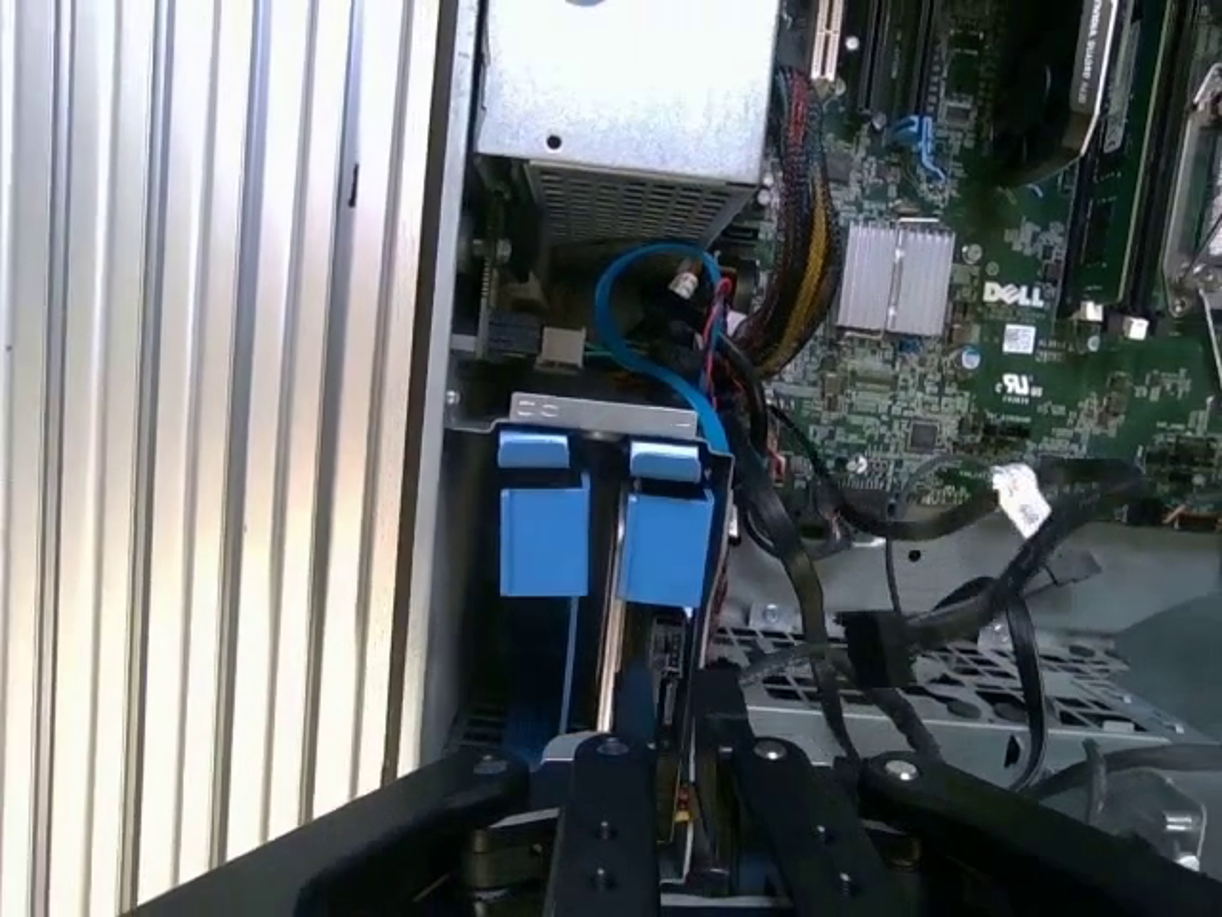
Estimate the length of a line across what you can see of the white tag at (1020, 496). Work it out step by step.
True size ~ 2.0 cm
Endpoints: (1006, 466), (1036, 530)
Size in the image = sqrt((1036 - 1006)**2 + (530 - 466)**2) = 71 px
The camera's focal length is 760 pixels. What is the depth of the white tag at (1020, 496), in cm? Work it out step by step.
Distance from the camera = focal length * true size / size in the image = 760 * 2.0 / 71 = 21.4 cm
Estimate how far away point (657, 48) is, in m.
0.161
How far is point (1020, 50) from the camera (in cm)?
27.4
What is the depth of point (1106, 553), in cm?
33.8
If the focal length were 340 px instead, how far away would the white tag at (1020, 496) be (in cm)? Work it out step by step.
Distance from the camera = focal length * true size / size in the image = 340 * 2.0 / 71 = 9.6 cm
